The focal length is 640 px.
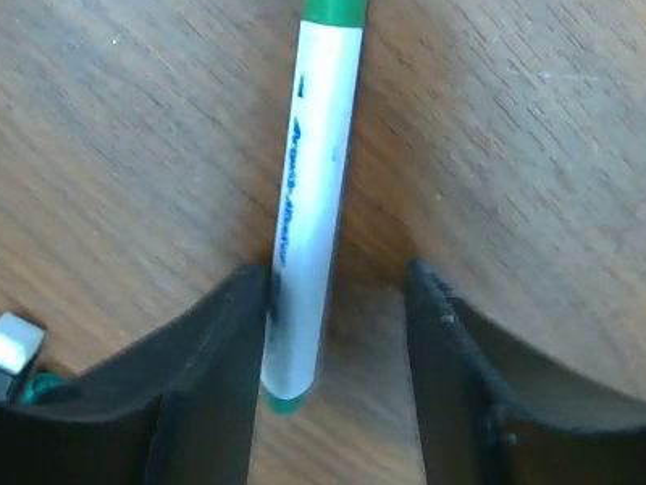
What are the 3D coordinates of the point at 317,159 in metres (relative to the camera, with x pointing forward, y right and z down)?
(0.132, -0.001, -0.017)

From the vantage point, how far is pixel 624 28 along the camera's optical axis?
0.128m

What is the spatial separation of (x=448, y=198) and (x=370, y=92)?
3.0cm

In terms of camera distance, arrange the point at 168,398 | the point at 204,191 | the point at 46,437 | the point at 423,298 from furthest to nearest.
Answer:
1. the point at 204,191
2. the point at 423,298
3. the point at 168,398
4. the point at 46,437

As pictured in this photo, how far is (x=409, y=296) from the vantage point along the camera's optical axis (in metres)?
0.134

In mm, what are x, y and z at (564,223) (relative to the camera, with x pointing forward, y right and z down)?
(145, 56, -4)

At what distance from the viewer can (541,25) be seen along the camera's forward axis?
0.128 meters

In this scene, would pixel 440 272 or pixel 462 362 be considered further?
pixel 440 272

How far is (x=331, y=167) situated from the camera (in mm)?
134

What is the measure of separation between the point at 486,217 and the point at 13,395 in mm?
123

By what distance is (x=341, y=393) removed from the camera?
0.167 meters

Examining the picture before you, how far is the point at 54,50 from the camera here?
0.137m

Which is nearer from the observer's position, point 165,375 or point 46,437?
point 46,437

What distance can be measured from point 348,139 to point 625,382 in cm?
9.5

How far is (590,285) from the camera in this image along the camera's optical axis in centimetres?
15.1

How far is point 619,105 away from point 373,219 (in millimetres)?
59

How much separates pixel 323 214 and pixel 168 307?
1.95 inches

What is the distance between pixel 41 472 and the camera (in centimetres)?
4.7

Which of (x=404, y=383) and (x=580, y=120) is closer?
(x=580, y=120)

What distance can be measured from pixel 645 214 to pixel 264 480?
12.0 cm

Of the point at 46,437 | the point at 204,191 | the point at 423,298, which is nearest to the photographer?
the point at 46,437

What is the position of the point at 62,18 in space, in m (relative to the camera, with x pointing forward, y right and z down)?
(0.134, -0.056, -0.048)

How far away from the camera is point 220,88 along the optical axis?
138mm
